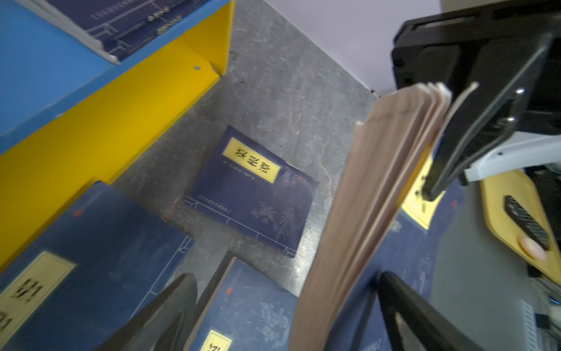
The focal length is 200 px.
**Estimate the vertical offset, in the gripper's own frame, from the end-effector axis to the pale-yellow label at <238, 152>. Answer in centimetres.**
3.1 down

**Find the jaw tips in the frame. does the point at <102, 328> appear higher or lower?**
Lower

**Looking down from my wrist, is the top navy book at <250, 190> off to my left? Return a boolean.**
True

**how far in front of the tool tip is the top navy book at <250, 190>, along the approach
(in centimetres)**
21.4

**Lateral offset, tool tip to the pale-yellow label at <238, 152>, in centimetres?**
7.3 left

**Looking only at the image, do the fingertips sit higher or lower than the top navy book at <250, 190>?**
Lower

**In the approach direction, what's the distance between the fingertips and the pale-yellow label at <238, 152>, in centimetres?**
24.2

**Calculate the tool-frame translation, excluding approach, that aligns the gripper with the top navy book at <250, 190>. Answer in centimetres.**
5.3 left / 8.2 down

